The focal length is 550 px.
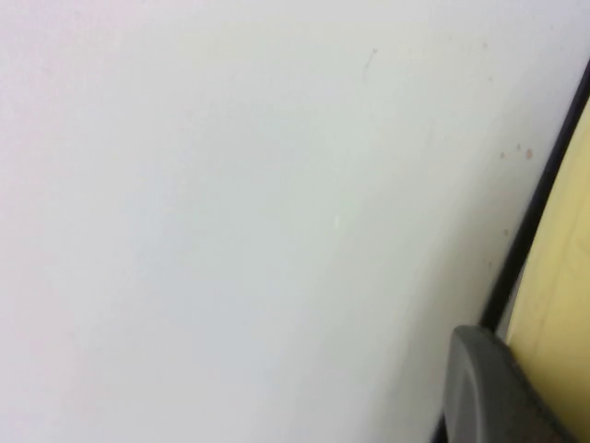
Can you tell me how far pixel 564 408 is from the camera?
94 millimetres

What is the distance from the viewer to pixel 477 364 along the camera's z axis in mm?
96

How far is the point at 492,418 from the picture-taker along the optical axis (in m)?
0.079

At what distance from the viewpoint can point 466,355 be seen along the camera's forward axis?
102 millimetres

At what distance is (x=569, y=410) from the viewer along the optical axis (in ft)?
0.306

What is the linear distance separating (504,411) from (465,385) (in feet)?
0.072

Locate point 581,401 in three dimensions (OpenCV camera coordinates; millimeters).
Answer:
(46, 28, 90)

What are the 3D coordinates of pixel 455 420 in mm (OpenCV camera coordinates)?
(31, 36, 107)

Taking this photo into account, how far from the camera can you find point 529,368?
0.096m

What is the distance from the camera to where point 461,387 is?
10.5 centimetres

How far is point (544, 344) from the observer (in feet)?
0.309

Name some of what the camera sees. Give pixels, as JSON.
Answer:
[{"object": "plate", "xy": [562, 286]}]
